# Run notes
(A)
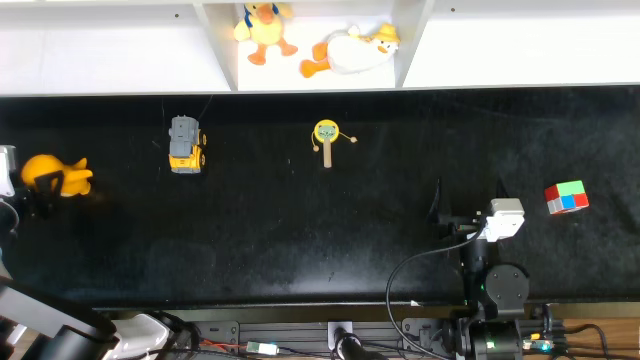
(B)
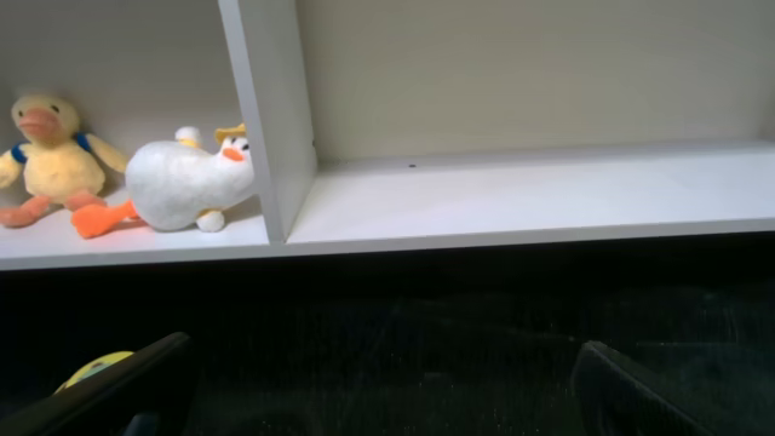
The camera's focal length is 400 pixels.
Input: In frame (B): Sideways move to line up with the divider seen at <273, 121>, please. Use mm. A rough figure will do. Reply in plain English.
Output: The off-center distance of the divider seen at <273, 121> from the gripper centerline is 91 millimeters left.
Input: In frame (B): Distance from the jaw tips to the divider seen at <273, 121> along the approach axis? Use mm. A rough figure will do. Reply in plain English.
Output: The gripper's remaining advance to be level with the divider seen at <273, 121> is 231 millimeters.
